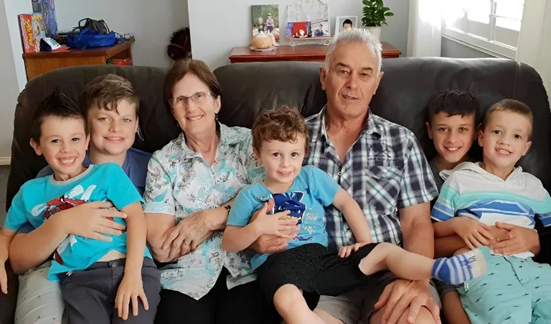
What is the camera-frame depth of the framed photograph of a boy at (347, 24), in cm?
395.1
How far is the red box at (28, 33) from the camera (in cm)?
402.7
